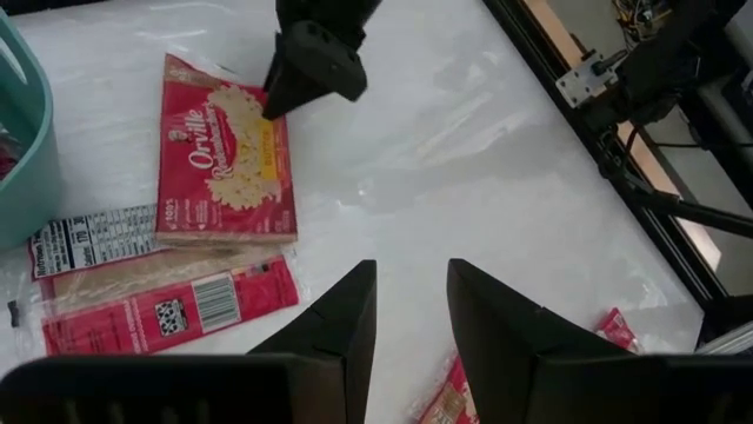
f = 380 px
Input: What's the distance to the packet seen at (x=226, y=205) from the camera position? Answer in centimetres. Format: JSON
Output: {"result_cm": 29.6}
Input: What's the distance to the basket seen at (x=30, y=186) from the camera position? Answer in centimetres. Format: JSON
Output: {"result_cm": 18.7}
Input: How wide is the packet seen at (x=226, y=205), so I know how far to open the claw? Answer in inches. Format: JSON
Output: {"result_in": 3.9}
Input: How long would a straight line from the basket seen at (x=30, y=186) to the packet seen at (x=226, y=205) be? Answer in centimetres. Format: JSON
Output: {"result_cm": 12.2}
